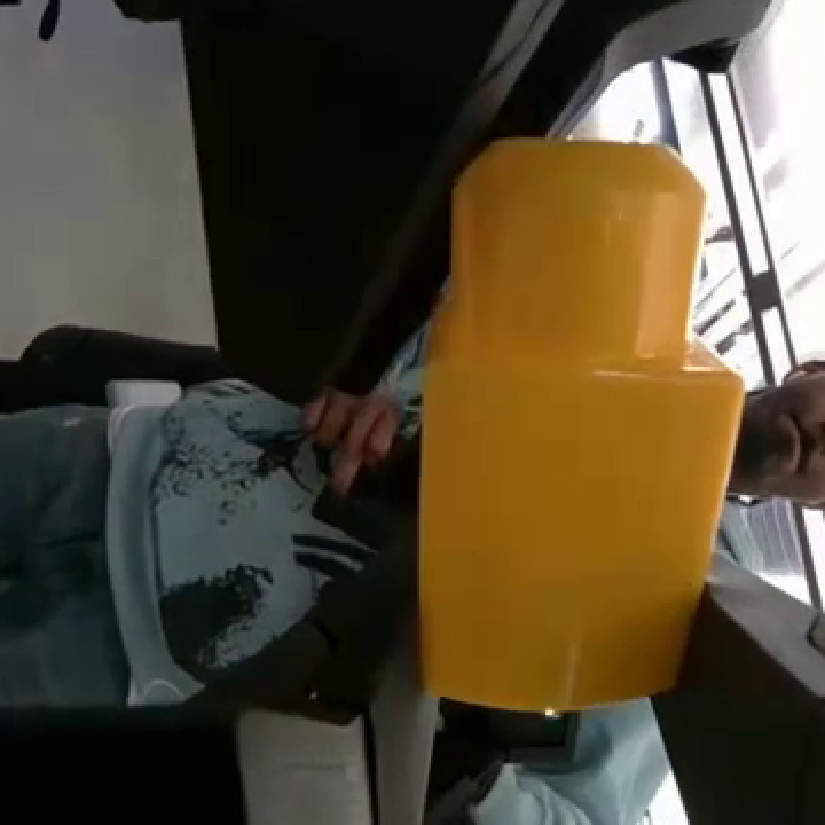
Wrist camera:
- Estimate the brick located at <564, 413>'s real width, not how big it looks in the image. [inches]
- Maybe 1.3 in.
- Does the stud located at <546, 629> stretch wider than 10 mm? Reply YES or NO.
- YES.
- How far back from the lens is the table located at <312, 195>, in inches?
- It's 2.8 in away.
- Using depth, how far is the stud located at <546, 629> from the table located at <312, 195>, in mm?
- Roughly 50 mm.
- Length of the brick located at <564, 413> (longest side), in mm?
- around 59 mm
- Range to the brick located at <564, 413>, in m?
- Depth: 0.073 m.
